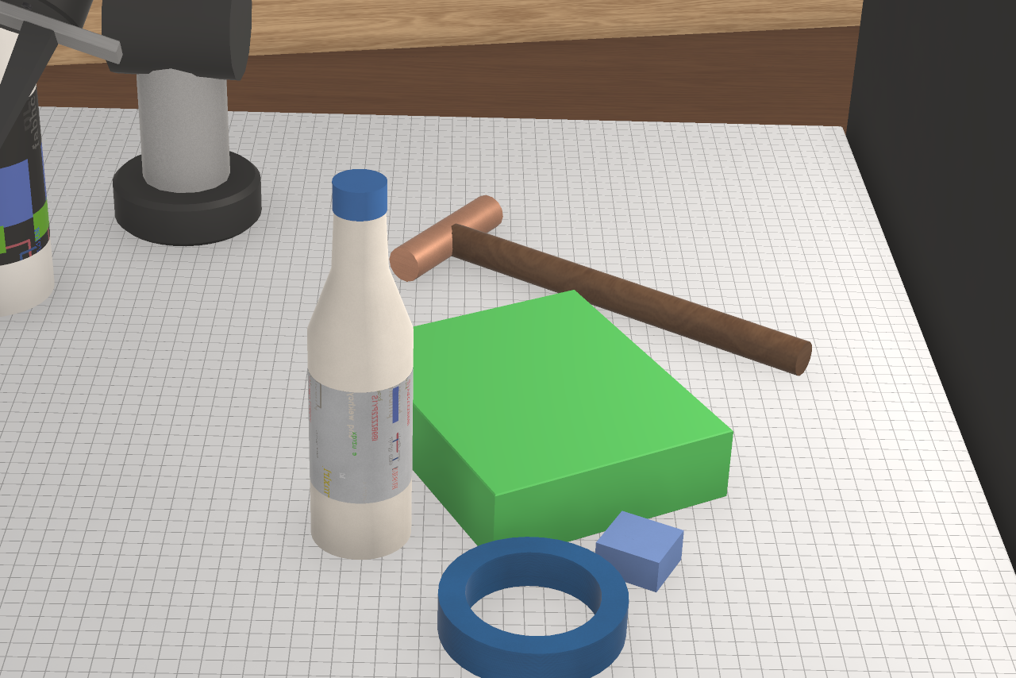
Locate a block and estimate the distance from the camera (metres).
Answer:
[641,549], 1.154 metres

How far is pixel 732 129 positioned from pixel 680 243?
226mm

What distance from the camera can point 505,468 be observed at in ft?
3.844

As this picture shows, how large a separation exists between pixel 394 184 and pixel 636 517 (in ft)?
1.681

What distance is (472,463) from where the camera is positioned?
1.175 m

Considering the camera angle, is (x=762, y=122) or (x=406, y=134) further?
(x=762, y=122)

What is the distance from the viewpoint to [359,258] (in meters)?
1.089

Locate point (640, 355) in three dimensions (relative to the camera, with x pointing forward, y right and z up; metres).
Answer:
(1.290, 0.086, -0.010)

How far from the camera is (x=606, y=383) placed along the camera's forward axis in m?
1.259

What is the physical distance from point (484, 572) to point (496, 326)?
0.749 ft

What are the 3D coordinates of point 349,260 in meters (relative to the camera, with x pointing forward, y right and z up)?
(1.090, -0.086, 0.043)

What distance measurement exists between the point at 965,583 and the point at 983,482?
12.8cm

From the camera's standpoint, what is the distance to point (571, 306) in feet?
4.405

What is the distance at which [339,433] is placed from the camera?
113.0 centimetres

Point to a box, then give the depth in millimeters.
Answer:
[556,424], 1215 millimeters

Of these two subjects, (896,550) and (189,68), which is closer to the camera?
(896,550)

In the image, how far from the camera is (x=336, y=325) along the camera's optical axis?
110.2cm

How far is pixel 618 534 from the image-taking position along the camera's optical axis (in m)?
1.166

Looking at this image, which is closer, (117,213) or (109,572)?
(109,572)
